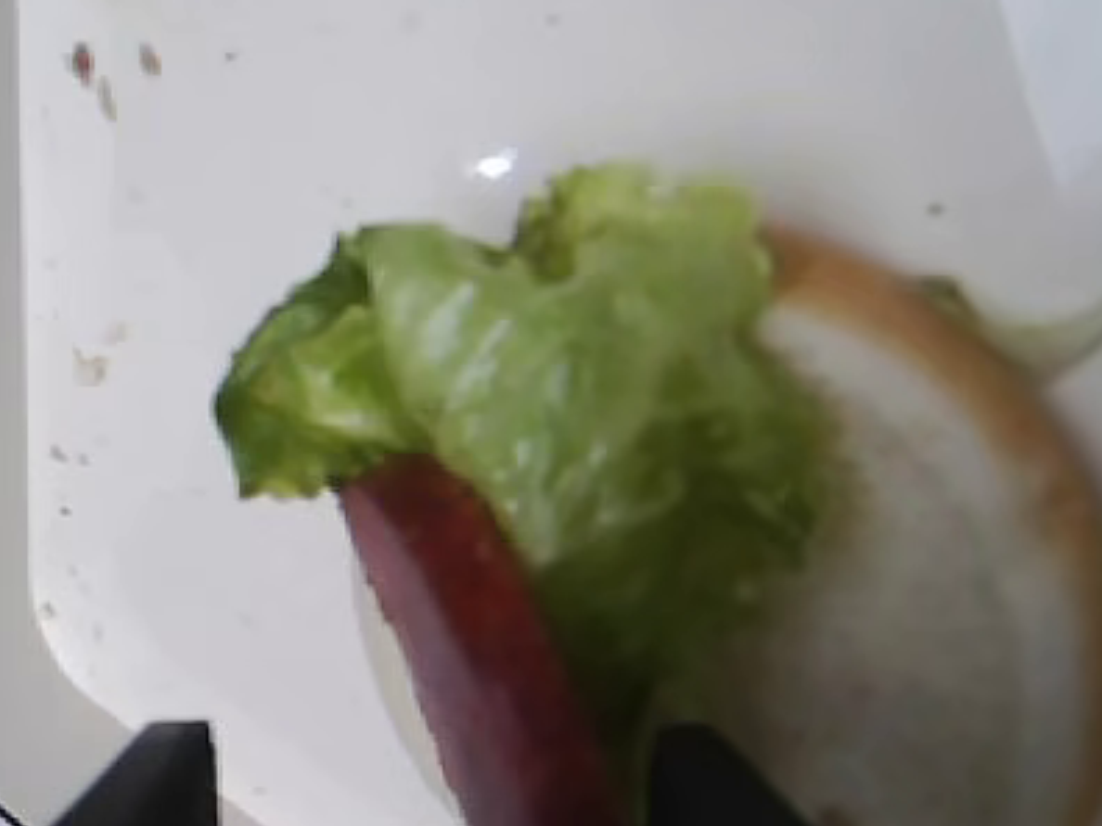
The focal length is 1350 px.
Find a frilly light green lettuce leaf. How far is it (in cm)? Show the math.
Pixel: (557, 371)
Endpoints: (351, 235), (790, 568)
Apparent size = √((790 − 351)² + (568 − 235)²) = 551 px
True size ≈ 5.1 cm
Distance from the camera = focal length × true size ÷ apparent size = 1350 × 5.1 ÷ 551 = 12.5 cm
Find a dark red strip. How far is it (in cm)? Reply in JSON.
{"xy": [502, 718], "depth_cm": 11.6}
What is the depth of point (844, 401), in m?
0.126
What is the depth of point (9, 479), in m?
0.251
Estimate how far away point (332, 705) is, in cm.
21.5
